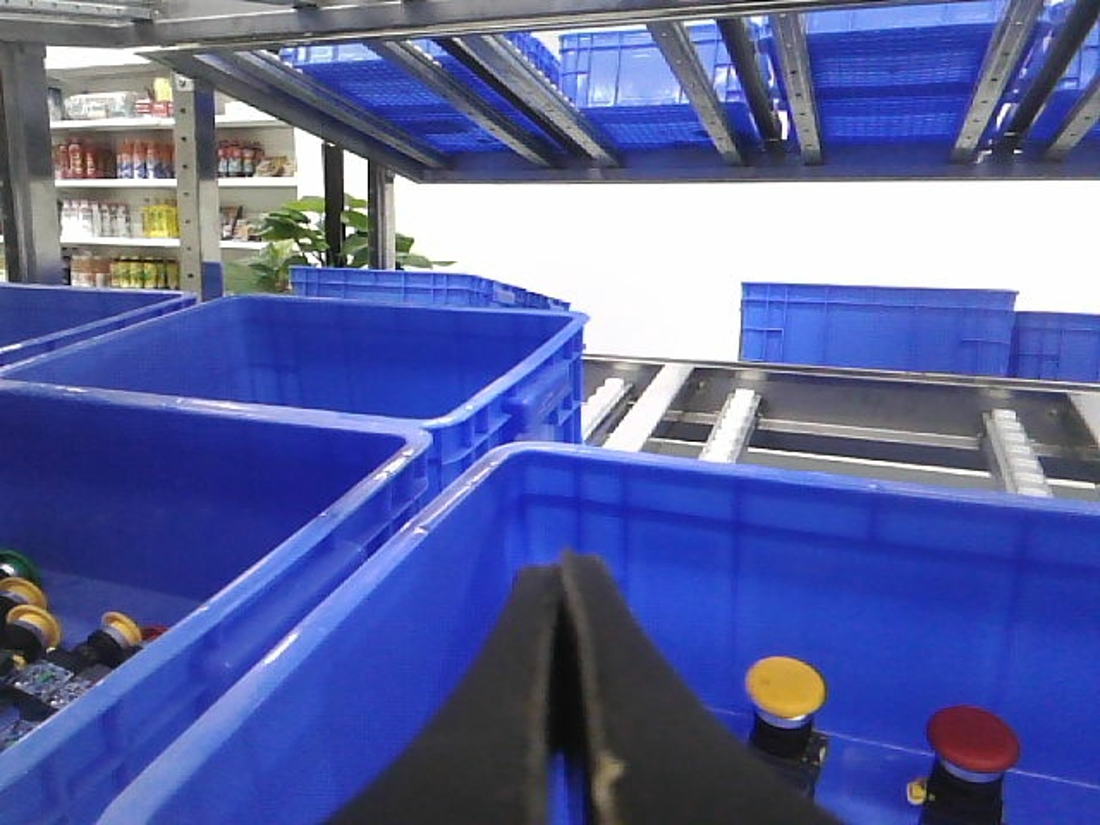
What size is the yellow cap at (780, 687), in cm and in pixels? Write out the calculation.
True span ≈ 3.7 cm
Opposite edges: (746, 687), (824, 687)
Apparent span = 824 − 746 = 78 px
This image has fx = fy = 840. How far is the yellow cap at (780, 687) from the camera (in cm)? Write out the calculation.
Depth = focal length × true span / apparent span = 840 × 3.7 / 78 = 39.8 cm
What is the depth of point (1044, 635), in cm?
43.1
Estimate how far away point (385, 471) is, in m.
0.482
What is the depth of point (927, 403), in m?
1.083
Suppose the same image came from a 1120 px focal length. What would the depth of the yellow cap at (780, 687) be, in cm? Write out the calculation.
Depth = focal length × true span / apparent span = 1120 × 3.7 / 78 = 53.1 cm
